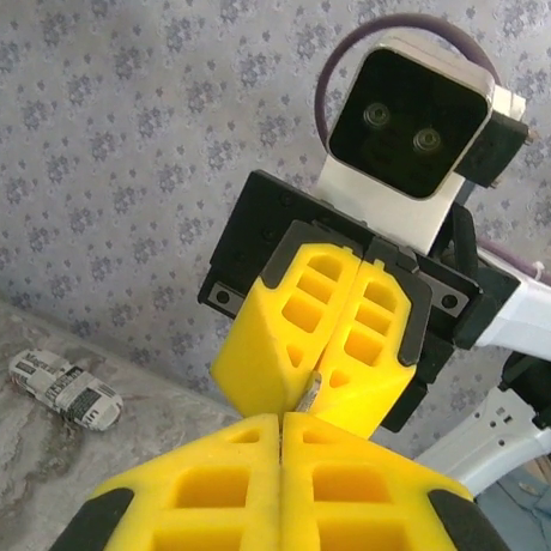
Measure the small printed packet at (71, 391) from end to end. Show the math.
Actual span ≈ 16.3 cm
Opposite edges: (13, 357), (117, 419)
Span in the image = √((117 - 13)² + (419 - 357)²) = 121 px
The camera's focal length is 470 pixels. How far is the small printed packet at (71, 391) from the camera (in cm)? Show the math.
Distance from the camera = focal length · actual span / span in the image = 470 · 16.3 / 121 = 63.3 cm
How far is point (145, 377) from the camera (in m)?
0.747
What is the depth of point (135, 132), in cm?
70.8
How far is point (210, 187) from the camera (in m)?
0.721
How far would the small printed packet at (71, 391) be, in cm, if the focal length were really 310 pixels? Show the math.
Distance from the camera = focal length · actual span / span in the image = 310 · 16.3 / 121 = 41.8 cm
